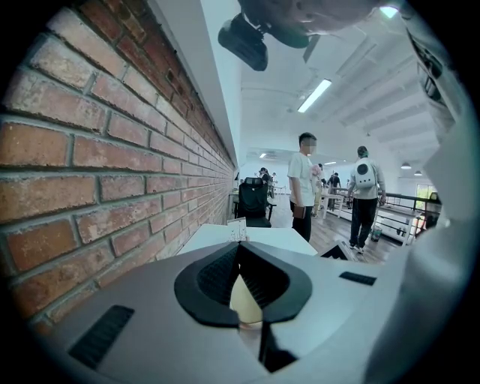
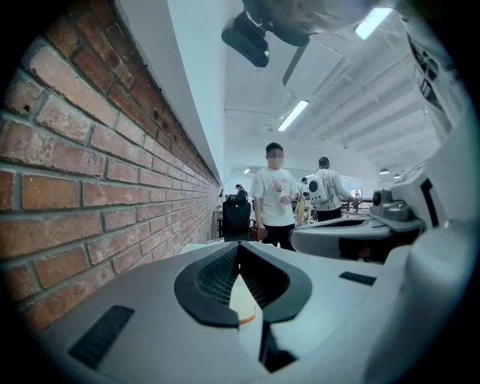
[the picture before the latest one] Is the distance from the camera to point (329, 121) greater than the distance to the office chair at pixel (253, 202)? yes
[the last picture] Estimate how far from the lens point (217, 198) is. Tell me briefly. Approximately 10ft.
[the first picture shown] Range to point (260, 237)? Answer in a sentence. Point (260, 237) sits about 2ft away.
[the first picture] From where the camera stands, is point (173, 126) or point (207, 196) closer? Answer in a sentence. The closer one is point (173, 126).
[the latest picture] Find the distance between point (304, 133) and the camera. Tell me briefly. About 11ft.
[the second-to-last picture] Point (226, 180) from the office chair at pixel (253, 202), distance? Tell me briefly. 2ft
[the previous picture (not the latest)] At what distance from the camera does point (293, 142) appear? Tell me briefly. Somewhere near 10ft.
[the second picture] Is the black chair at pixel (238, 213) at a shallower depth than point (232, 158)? yes
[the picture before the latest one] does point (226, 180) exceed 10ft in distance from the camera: no
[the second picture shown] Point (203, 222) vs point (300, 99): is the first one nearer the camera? yes
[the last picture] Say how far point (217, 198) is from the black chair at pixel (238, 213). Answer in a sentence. I'd say 4ft.
